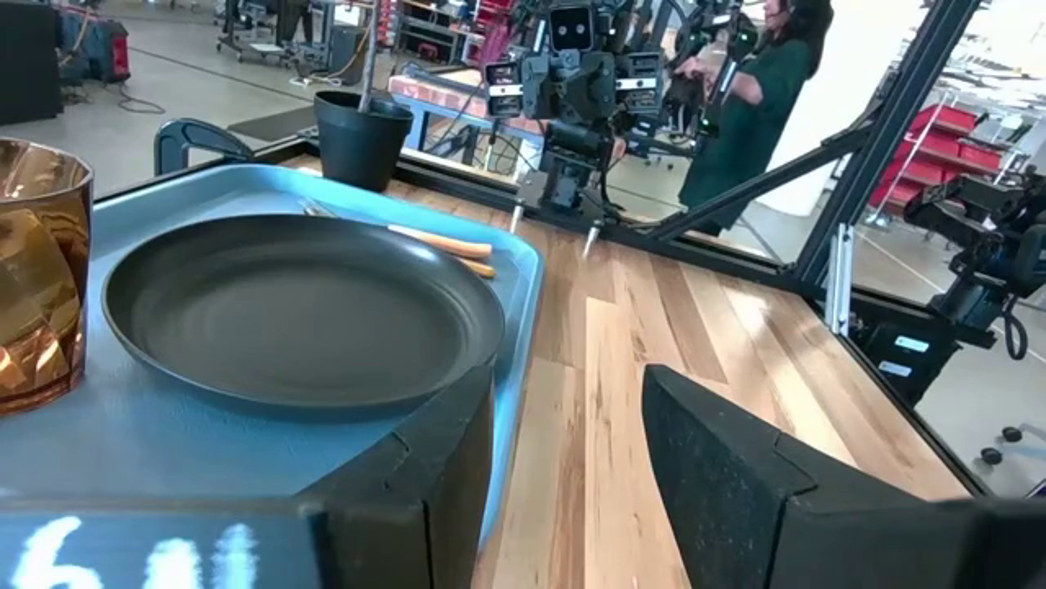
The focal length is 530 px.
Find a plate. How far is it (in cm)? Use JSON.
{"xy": [295, 311], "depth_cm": 39.2}
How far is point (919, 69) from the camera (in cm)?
61.2
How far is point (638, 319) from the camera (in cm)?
54.2
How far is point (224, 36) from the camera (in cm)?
522.1
